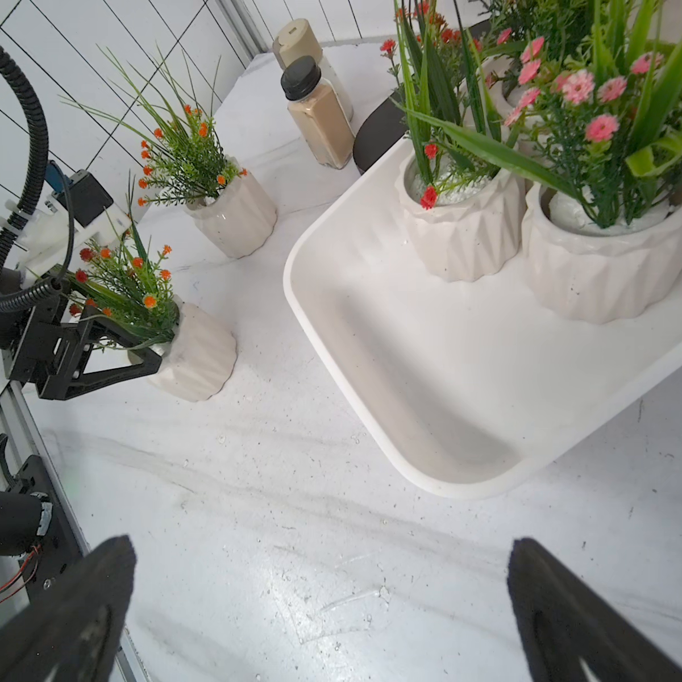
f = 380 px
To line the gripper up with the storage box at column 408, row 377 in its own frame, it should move 7 centimetres to the right and 8 centimetres down.
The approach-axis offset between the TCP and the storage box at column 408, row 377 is 21 centimetres.
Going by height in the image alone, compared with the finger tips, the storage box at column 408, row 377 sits higher.
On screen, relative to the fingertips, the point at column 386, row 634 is lower.
